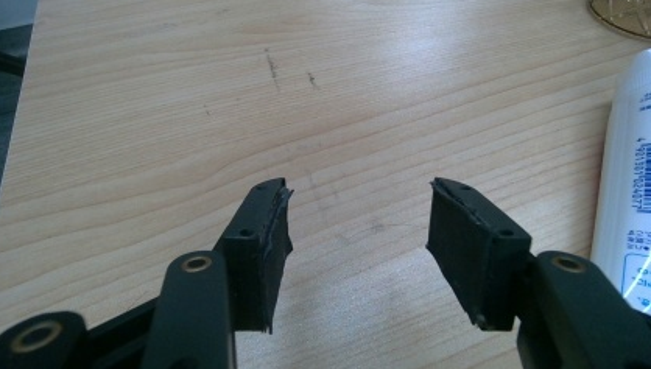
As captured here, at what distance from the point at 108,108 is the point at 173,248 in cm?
10.6

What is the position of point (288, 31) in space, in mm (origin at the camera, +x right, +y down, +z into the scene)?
(-25, -104, 229)

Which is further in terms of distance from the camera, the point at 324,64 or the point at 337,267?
the point at 324,64

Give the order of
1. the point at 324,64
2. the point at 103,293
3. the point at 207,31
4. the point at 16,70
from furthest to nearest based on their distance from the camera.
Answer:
the point at 16,70, the point at 207,31, the point at 324,64, the point at 103,293

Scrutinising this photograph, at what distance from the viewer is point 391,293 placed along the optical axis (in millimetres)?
135

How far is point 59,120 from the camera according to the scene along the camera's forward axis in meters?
0.193

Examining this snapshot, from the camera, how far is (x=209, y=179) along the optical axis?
167mm

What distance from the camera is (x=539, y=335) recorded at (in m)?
0.063

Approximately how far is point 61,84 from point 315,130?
16.5 centimetres

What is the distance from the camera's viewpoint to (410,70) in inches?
8.08

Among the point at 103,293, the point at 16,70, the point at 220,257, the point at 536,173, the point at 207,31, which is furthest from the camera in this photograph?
the point at 16,70

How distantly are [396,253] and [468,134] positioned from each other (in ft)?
0.258

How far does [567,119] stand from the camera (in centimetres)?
18.1

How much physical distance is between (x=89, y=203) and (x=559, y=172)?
0.229m

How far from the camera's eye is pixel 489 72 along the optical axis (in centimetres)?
20.3

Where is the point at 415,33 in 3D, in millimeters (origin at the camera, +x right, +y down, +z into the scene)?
(59, -100, 224)

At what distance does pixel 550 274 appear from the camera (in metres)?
0.062

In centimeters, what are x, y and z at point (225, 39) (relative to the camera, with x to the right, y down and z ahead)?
(-6.8, -9.8, 22.7)

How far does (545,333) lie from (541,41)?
219 millimetres

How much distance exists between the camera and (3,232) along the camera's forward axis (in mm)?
155

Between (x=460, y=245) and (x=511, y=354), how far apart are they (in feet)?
0.226

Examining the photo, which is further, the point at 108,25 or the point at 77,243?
the point at 108,25

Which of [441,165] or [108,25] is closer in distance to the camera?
[441,165]
